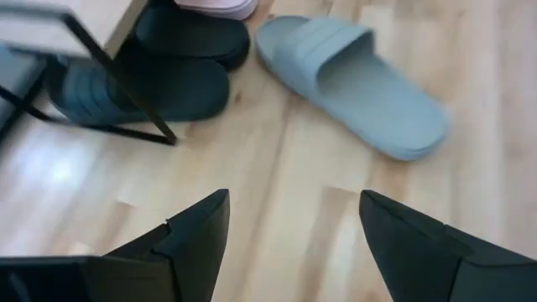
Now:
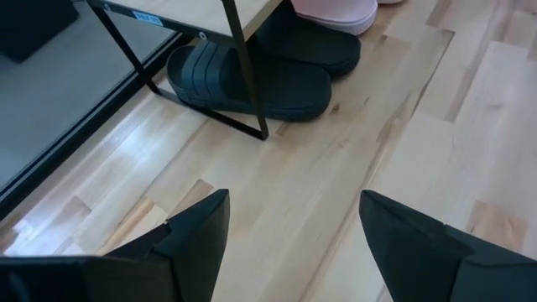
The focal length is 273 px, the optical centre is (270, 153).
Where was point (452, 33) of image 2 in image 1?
[330, 4]
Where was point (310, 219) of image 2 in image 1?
[234, 210]
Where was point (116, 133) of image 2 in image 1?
[5, 176]
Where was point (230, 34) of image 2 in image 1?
[90, 57]
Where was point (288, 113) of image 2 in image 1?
[190, 113]
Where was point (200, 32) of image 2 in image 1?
[59, 57]
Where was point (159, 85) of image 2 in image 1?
[45, 111]
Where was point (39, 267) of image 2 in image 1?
on the gripper
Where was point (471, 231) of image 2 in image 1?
[370, 182]
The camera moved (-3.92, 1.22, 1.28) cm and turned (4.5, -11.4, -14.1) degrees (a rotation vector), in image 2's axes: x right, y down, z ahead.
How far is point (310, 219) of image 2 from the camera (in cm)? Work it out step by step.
Match in image 1: (234, 210)
Lens distortion: small
Without the rotation = (234, 210) rotated by (-4.5, 11.4, 14.1) degrees = (272, 228)
Disparity in x = 272 - 310 = -38 px
Pixels from centre = 272 - 270 = 2 px
Depth = (focal length * move right - pixels from centre * move ahead) / disparity = (273 * (-3.92) - 2 * 1.28) / (-38) = (-1070.16 - 2.56) / (-38) = -1072.72 / (-38) = 28.2 cm
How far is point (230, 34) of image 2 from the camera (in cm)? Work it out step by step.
Match in image 1: (90, 57)
Lens distortion: small
Without the rotation = (90, 57) rotated by (-4.5, 11.4, 14.1) degrees = (185, 58)
Disparity in x = 185 - 230 = -45 px
Pixels from centre = 185 - 270 = -85 px
Depth = (focal length * move right - pixels from centre * move ahead) / disparity = (273 * (-3.92) - (-85) * 1.28) / (-45) = (-1070.16 - (-108.8)) / (-45) = -961.36 / (-45) = 21.4 cm
